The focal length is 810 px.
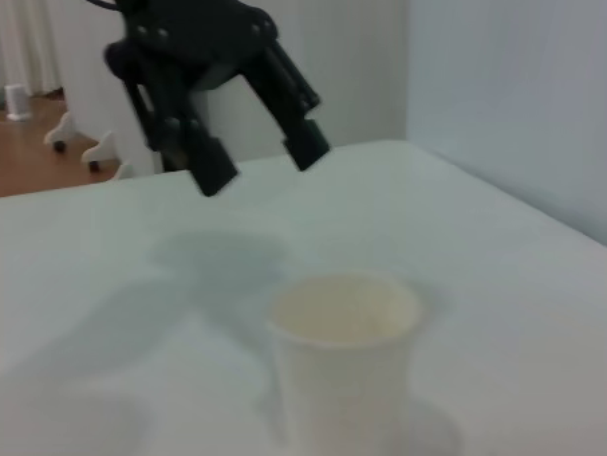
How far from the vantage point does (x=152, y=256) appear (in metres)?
0.619

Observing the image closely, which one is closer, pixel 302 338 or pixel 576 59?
pixel 302 338

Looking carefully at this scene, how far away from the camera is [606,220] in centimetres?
63.0

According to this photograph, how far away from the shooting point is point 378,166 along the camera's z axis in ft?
2.631

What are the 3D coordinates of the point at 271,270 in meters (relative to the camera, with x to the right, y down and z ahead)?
(-0.024, 0.031, 0.596)

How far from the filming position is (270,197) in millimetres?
729

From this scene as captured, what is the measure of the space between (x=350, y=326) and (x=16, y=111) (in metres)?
2.812

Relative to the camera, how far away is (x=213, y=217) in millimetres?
688

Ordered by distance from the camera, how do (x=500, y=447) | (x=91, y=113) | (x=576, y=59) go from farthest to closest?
(x=91, y=113)
(x=576, y=59)
(x=500, y=447)

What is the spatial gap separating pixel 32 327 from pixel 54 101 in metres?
2.785

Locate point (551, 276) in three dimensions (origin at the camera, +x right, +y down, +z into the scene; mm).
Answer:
(174, 35, 582)

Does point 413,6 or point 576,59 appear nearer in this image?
point 576,59

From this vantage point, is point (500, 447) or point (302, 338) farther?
point (500, 447)

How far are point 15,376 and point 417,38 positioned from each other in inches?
20.71

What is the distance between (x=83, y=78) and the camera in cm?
228.5

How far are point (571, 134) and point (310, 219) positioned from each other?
216 millimetres

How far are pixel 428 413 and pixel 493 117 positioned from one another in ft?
1.202

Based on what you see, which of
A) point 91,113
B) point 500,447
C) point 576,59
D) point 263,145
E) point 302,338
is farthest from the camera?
point 91,113

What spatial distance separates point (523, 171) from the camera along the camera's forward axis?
2.326 feet

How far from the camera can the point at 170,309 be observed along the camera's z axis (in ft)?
1.787

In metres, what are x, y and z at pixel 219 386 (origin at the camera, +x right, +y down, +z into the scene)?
(-0.048, 0.091, 0.463)

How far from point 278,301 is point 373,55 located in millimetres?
757

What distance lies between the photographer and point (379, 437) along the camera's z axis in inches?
15.43
